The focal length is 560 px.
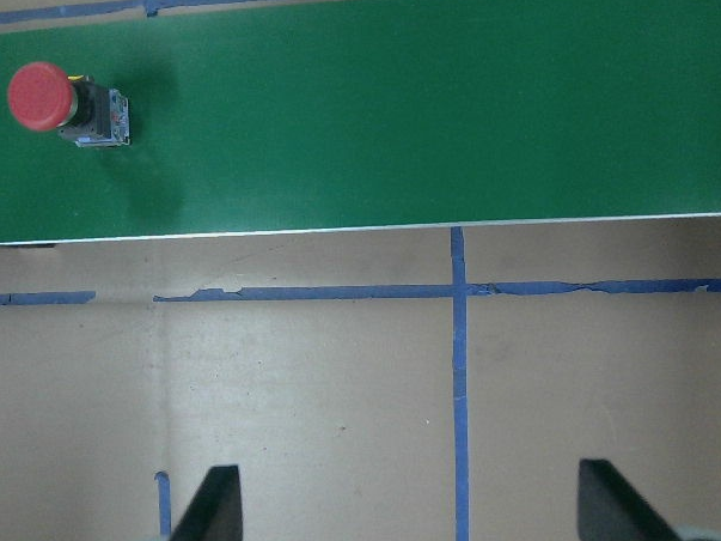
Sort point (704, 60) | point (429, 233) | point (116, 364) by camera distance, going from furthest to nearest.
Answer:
point (116, 364)
point (429, 233)
point (704, 60)

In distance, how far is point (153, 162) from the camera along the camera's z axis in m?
0.383

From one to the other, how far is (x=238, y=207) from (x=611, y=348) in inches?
11.62

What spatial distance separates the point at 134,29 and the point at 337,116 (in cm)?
15.4

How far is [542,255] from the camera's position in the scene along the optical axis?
42.4cm

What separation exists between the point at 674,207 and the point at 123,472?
1.528 feet

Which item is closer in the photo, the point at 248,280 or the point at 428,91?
the point at 428,91

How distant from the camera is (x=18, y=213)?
1.292ft

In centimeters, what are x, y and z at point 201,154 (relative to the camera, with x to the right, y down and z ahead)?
(-10.8, -7.8, 37.9)

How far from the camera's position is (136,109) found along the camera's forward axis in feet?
1.259

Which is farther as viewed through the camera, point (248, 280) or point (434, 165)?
point (248, 280)

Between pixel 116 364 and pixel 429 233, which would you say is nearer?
pixel 429 233

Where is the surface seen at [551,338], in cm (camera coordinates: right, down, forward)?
(14.7, 5.2, 42.6)

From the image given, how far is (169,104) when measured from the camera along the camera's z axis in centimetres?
38.1

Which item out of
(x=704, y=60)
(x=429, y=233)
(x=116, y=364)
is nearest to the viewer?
(x=704, y=60)

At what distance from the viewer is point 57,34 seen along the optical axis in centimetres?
38.9

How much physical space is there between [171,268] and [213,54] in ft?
0.576

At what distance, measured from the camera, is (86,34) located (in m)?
0.386

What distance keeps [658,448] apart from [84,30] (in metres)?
0.517

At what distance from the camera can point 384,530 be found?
44.7 centimetres

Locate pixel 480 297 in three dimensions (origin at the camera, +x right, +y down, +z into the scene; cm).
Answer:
(9.3, 2.1, 43.1)

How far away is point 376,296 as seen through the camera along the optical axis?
0.441 meters

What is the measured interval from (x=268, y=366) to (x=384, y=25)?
0.270 m
